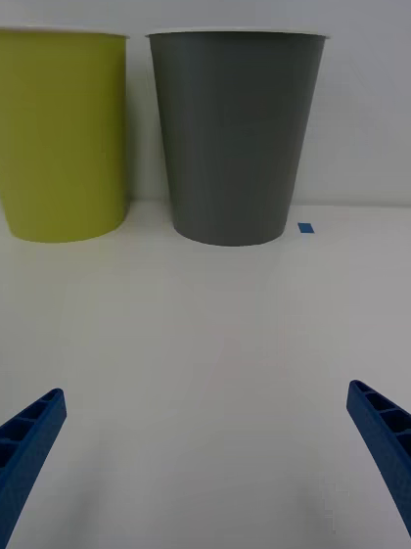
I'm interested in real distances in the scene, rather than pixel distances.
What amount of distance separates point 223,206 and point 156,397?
0.26m

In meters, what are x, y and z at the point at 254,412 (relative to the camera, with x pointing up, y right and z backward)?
(-0.091, 0.033, -0.250)

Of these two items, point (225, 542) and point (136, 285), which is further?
point (136, 285)

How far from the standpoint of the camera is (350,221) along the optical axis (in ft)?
1.85

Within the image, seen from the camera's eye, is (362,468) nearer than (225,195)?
Yes

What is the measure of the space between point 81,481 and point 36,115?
360 millimetres

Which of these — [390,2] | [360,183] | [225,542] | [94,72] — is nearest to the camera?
[225,542]

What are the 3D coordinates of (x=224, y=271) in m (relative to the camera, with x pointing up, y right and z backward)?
(0.003, 0.021, -0.423)

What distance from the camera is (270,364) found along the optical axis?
29.2 cm

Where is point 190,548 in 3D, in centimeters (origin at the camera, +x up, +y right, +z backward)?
(-13.1, -0.7, -17.8)

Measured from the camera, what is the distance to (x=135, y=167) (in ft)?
2.01

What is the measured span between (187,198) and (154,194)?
0.18 metres

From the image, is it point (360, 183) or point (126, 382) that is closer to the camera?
point (126, 382)

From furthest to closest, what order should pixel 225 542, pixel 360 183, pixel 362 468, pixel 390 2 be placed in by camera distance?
pixel 360 183 → pixel 390 2 → pixel 362 468 → pixel 225 542

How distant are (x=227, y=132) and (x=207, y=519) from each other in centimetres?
35.1

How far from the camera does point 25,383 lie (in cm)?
27.1

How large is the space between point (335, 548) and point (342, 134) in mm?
545

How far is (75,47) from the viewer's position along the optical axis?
0.38m

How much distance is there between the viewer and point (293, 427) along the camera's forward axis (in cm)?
24.0

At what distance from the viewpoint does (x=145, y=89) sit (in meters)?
0.55

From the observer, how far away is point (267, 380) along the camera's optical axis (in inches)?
10.90

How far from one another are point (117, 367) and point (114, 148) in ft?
0.98

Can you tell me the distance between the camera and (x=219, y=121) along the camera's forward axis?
0.40 metres
